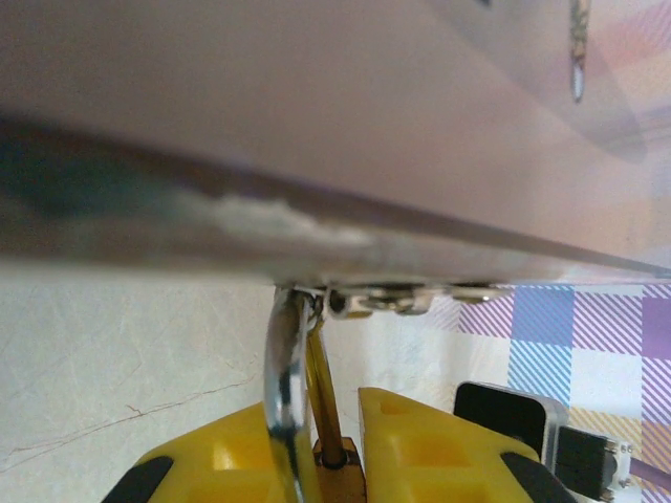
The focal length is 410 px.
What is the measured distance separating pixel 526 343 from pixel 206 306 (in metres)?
0.62

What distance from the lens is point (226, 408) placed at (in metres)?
0.18

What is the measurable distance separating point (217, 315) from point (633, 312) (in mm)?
664

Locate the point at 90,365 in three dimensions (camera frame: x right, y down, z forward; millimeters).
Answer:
(-72, 34, 122)

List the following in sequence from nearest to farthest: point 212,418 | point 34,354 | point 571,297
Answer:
point 34,354
point 212,418
point 571,297

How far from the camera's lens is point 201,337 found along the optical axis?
16.2 centimetres

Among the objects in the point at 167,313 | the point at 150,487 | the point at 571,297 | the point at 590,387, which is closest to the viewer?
the point at 150,487

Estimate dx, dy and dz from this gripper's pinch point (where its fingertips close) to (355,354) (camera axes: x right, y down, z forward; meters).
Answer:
(0.018, 0.039, 0.205)

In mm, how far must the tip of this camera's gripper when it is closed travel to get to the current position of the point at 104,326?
78

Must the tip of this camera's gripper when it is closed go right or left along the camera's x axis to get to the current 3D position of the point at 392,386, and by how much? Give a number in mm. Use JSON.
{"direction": "right", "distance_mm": 57}

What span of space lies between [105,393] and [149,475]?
8.3 cm

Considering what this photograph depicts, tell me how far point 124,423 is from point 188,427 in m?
0.03

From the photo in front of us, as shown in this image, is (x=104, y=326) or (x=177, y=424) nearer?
(x=104, y=326)

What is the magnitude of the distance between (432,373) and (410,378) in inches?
3.85

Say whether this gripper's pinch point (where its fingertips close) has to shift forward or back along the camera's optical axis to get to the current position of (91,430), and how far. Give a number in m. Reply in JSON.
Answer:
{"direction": "forward", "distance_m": 0.031}

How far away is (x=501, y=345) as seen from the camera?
67.0 cm

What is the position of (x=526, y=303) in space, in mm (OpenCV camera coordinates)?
(323, 83, 670)

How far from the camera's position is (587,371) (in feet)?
2.00

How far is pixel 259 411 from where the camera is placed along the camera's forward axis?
0.07 metres

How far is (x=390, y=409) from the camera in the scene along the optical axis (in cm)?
7.9

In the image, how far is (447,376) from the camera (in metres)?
0.59

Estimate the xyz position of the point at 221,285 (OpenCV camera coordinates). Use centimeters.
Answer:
(-4.5, 1.4, 17.0)

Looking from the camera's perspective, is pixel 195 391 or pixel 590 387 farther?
pixel 590 387

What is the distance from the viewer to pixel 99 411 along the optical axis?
0.13 meters

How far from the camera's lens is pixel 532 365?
25.34 inches

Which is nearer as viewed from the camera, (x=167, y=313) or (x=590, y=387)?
(x=167, y=313)
